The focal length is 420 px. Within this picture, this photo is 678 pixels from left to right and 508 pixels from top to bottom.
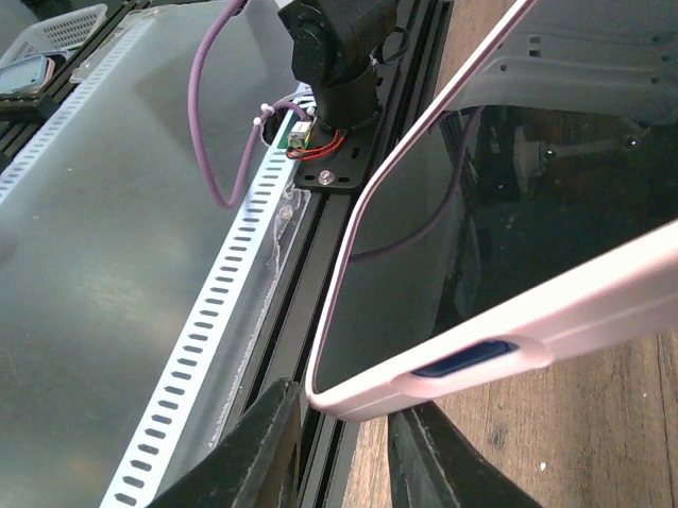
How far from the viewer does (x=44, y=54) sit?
39.78 inches

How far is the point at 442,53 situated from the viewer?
47.9 centimetres

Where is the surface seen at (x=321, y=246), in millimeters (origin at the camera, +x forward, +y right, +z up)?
(367, -16, 7)

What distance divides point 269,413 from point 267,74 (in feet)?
1.74

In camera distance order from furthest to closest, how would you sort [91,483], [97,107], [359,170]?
[97,107] → [359,170] → [91,483]

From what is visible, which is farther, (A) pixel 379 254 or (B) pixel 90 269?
(B) pixel 90 269

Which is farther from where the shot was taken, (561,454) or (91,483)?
(91,483)

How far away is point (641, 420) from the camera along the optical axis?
0.812 ft

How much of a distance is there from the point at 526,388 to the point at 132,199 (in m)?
0.42

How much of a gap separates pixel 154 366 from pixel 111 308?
84 millimetres

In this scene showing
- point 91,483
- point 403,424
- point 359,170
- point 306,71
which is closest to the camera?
point 403,424

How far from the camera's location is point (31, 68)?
3.086ft

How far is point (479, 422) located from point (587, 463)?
2.44 inches

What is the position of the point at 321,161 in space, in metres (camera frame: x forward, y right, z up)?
(0.411, -0.017, 0.092)

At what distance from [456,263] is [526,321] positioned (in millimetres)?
21

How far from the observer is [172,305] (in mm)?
367

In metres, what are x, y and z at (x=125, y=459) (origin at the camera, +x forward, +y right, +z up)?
(0.300, -0.156, -0.151)

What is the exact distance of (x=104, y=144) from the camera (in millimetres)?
527

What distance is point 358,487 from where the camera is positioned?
26.1 cm

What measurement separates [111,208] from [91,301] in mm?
117

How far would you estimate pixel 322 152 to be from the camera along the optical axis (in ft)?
1.34

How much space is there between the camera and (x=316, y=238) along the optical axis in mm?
373

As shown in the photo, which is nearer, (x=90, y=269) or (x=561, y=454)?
(x=561, y=454)
